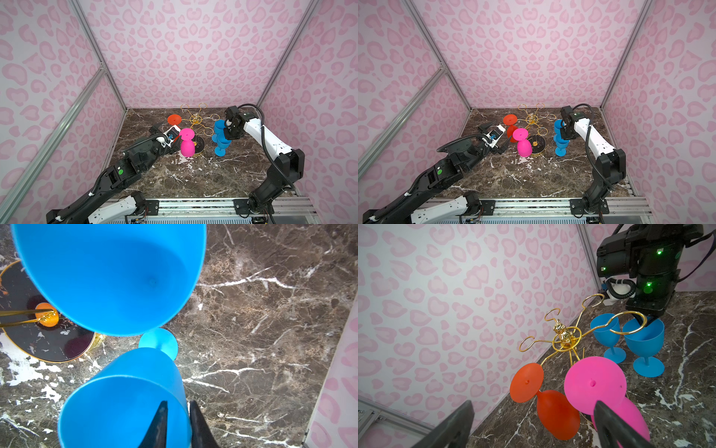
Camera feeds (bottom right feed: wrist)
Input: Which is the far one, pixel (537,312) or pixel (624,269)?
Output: Pixel (537,312)
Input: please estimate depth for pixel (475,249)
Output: Around 518mm
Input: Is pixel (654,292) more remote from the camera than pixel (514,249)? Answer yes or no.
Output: No
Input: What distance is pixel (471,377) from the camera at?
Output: Around 615mm
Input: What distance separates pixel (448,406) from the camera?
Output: Around 597mm
